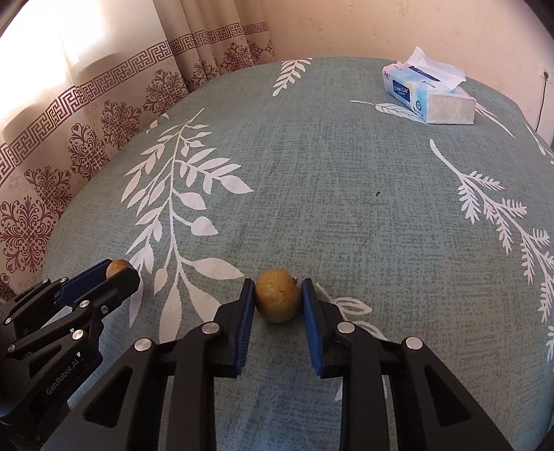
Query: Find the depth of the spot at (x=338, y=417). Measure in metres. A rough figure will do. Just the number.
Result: 0.08
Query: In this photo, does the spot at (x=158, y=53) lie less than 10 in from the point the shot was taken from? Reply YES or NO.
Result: NO
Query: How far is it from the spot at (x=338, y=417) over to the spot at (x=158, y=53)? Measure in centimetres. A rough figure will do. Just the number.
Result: 65
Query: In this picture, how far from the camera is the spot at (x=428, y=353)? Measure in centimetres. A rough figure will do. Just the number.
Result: 5
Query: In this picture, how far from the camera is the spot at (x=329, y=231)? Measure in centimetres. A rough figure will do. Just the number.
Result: 15
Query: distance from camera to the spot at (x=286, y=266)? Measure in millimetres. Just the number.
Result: 141
